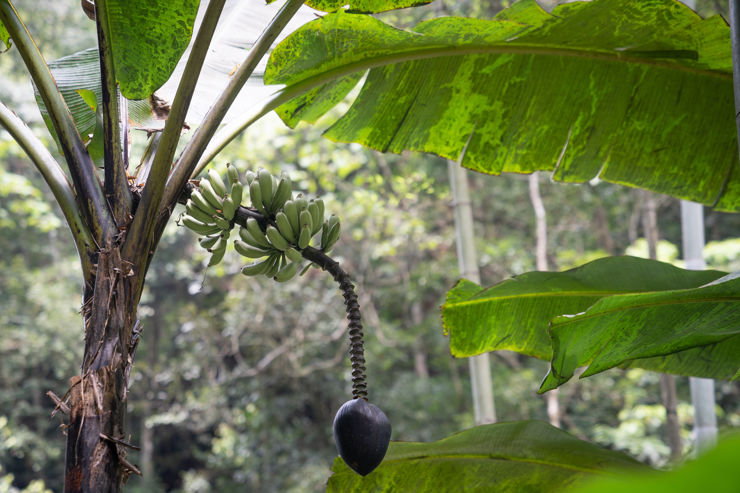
Tell me how wide the bunch of green bananas at pixel x=252, y=236 is. 25 cm
Please, the length of the bunch of green bananas at pixel x=252, y=236? 38 cm
Depth to the green banana at pixel x=265, y=187, please. 139 cm
